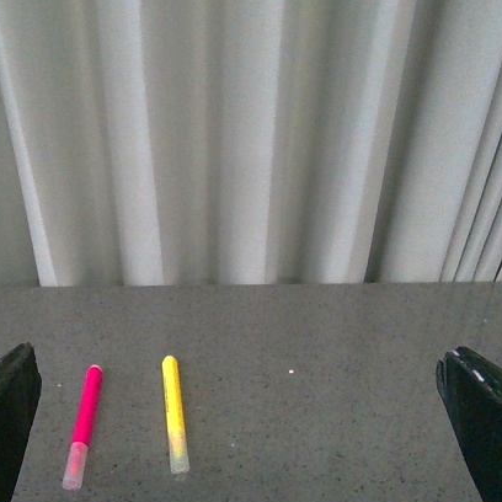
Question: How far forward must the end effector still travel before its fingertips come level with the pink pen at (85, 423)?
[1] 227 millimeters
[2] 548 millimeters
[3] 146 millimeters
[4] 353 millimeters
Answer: 1

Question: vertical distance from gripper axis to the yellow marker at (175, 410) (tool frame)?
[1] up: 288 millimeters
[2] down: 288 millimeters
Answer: 2

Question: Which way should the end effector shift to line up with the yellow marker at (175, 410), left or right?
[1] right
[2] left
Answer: 2

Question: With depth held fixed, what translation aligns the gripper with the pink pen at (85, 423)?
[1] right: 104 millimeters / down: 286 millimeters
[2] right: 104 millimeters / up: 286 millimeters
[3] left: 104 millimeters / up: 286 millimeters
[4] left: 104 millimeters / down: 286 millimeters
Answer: 4

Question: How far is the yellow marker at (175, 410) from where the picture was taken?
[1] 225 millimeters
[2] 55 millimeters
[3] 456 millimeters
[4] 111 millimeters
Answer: 3

